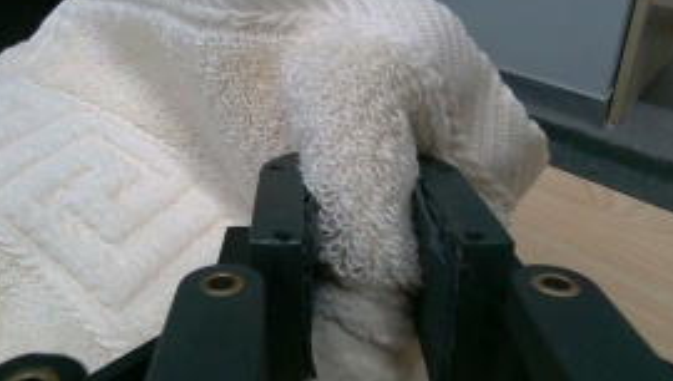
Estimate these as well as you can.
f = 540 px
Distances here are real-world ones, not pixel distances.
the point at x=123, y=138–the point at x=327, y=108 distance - 2.6 in
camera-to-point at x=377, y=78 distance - 3.6 in
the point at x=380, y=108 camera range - 3.6 in
